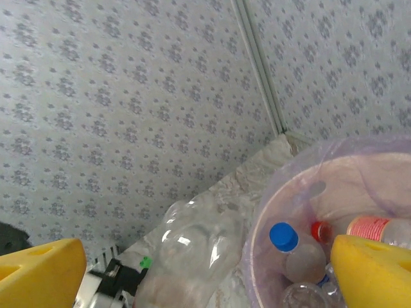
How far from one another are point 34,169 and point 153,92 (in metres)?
0.375

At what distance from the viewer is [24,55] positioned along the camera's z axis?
1.830ft

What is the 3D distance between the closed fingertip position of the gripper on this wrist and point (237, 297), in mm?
538

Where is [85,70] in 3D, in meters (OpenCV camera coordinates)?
(-0.301, -0.208, 0.621)

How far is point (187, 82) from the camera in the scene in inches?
29.42

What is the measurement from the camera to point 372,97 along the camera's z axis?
22.05 inches

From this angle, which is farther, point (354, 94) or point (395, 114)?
point (354, 94)

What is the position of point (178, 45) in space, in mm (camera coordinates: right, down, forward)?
(-77, -303, 697)

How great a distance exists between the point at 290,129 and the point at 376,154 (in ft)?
2.079

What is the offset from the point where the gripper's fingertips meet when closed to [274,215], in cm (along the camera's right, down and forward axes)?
(8.8, 4.4, 23.4)

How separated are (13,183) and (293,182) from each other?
26.85 inches

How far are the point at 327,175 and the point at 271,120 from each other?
2.034 ft

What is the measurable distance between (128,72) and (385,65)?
1.937 ft

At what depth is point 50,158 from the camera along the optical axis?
65.7cm

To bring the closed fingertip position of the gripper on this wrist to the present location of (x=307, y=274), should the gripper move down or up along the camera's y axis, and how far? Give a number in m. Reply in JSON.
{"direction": "down", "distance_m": 0.110}

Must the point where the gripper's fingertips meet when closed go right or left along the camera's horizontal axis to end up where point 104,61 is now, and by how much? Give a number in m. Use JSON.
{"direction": "left", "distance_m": 0.259}

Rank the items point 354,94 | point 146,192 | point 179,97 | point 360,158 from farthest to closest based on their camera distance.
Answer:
point 146,192, point 179,97, point 354,94, point 360,158

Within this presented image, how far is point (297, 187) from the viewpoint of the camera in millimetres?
345

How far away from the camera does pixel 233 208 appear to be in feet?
2.446

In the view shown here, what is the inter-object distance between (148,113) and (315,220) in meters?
0.535

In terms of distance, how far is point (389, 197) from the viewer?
336 millimetres

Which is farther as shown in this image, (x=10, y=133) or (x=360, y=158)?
(x=10, y=133)

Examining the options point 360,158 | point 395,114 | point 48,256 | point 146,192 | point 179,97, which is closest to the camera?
point 48,256

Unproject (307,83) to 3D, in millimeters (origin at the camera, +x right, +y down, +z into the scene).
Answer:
(287, -203, 709)

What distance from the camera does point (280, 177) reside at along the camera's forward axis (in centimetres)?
34.7

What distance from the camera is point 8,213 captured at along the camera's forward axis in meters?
0.657

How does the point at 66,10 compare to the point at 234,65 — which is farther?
the point at 234,65
